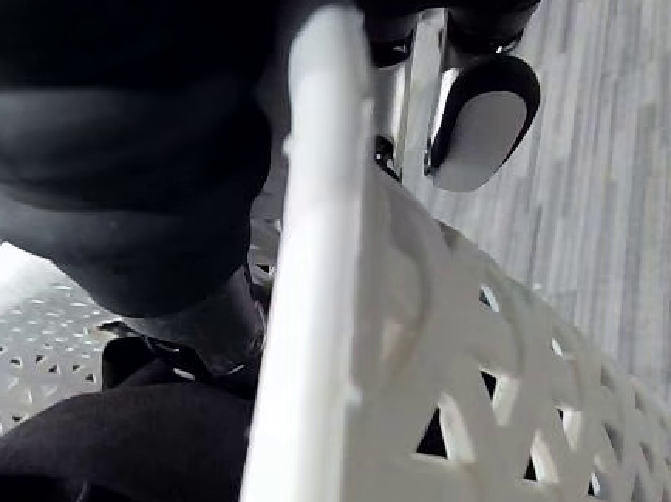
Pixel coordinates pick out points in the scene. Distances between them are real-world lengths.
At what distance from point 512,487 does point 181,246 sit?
0.056m

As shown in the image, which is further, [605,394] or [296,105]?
[605,394]

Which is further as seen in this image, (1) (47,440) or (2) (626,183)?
(2) (626,183)

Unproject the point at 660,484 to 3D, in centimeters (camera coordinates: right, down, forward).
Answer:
(7.1, 5.1, 10.3)

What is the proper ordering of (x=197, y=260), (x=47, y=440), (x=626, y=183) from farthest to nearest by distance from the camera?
(x=626, y=183), (x=47, y=440), (x=197, y=260)

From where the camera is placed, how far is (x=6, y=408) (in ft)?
0.629

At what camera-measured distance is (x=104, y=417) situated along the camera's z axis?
123mm

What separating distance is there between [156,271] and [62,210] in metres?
0.015

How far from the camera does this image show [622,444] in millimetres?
94

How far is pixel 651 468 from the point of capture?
3.99 inches

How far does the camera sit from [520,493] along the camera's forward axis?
6.4 centimetres

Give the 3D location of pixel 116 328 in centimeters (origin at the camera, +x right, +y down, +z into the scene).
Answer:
(-9.6, 3.4, 20.0)

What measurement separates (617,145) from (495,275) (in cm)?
99.2

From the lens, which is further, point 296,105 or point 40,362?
point 40,362

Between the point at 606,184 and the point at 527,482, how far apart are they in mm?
962

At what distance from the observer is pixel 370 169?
55 millimetres

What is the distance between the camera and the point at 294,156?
5.6 cm

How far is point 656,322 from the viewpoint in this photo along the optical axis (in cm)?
68.5

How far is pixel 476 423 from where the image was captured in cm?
6.2

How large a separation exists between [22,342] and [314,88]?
19.9cm

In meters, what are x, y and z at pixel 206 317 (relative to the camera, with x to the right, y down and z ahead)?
(-0.024, 0.012, 0.086)

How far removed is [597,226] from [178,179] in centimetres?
93.9

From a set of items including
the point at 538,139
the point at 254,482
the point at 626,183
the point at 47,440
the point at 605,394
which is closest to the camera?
the point at 254,482
